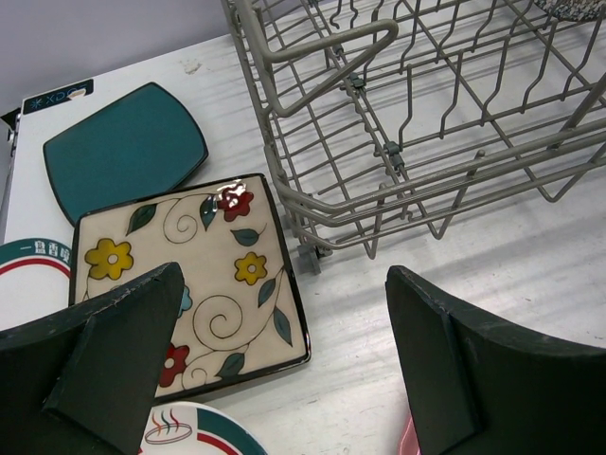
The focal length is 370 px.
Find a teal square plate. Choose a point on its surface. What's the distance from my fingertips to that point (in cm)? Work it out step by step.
Where the fingertips would meet: pixel (282, 273), depth ≈ 14.9 cm
Teal square plate: pixel (118, 146), depth ≈ 45.7 cm
Ahead = object depth - fingertip depth = 45.7 - 14.9 = 30.8 cm
Right of the fingertips ≈ -21.4 cm
Down from the fingertips ≈ -12.1 cm
Total distance = sqrt(ahead^2 + right^2 + down^2) = sqrt(30.8^2 + (-21.4)^2 + (-12.1)^2) = 39.4 cm
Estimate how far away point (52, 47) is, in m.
0.52
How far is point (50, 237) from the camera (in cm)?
43.3
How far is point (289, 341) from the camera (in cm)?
32.6
